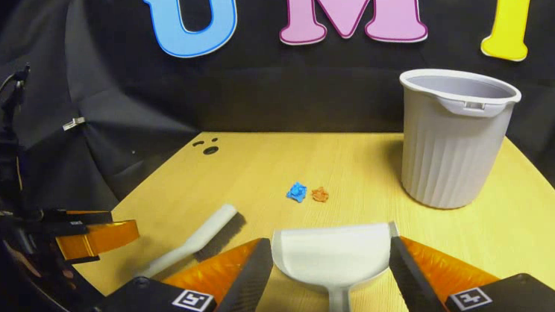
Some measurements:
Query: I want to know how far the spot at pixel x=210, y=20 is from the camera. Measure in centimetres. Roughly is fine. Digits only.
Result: 56
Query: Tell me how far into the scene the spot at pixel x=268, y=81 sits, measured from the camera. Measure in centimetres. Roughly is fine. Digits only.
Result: 67
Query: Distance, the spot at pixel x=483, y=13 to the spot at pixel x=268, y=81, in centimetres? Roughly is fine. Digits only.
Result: 65
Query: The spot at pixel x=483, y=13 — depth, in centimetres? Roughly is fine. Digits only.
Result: 32
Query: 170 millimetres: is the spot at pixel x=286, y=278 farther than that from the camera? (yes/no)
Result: yes
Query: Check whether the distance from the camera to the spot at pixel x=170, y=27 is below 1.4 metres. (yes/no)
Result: yes
